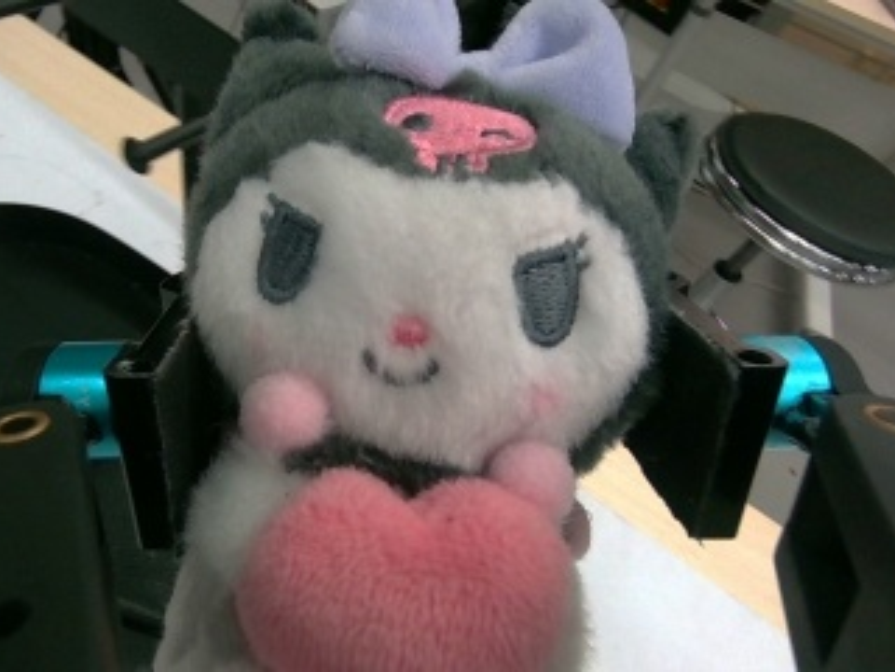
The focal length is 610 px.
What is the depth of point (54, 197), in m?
0.36
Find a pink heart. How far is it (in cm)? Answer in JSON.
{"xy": [392, 583], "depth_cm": 5.7}
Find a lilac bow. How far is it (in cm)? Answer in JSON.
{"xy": [555, 60], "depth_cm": 8.0}
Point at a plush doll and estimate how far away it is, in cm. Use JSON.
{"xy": [432, 205], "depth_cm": 7.1}
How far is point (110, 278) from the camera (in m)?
0.33
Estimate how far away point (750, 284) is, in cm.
151.2
